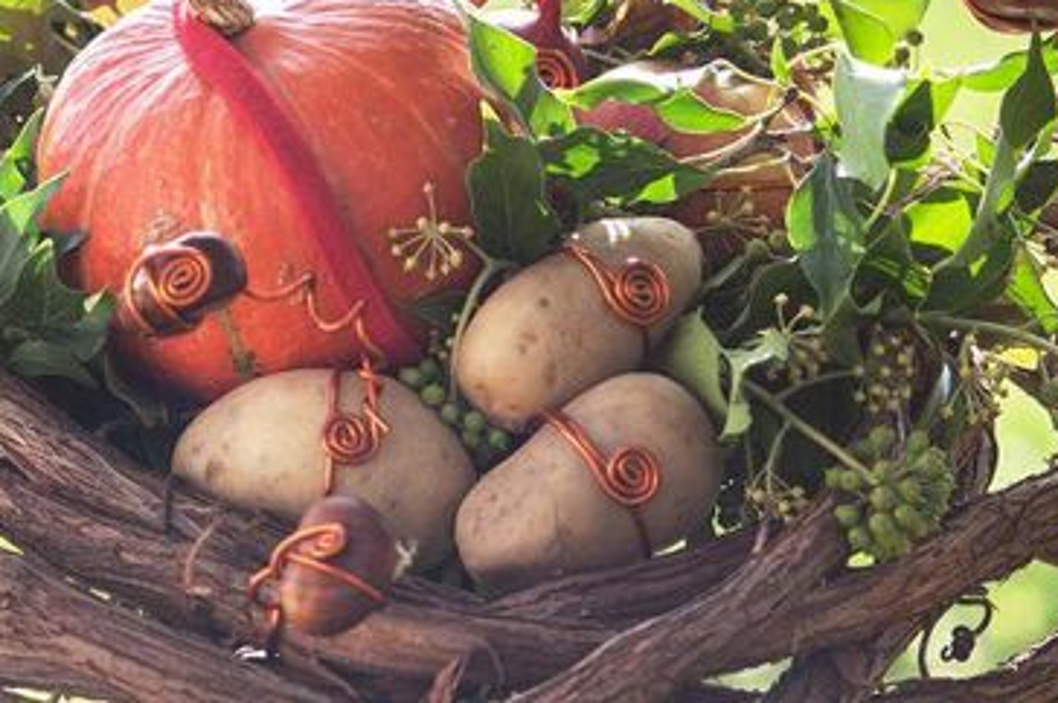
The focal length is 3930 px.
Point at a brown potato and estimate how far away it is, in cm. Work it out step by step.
Position in the image: (295, 457)
Edges: (187, 428), (472, 483)
Apparent size = √((472 − 187)² + (483 − 428)²) = 290 px
Actual size ≈ 7.4 cm
Distance from the camera = focal length × actual size ÷ apparent size = 3930 × 7.4 ÷ 290 = 100.3 cm
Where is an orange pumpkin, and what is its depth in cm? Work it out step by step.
Position in the image: (271, 172)
Edges: (85, 289), (463, 39)
Apparent size = √((463 − 85)² + (289 − 39)²) = 453 px
Actual size ≈ 12.0 cm
Distance from the camera = focal length × actual size ÷ apparent size = 3930 × 12.0 ÷ 453 = 104.1 cm
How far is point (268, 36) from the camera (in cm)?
105.6
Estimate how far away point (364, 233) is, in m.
1.039
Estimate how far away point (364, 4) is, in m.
1.066
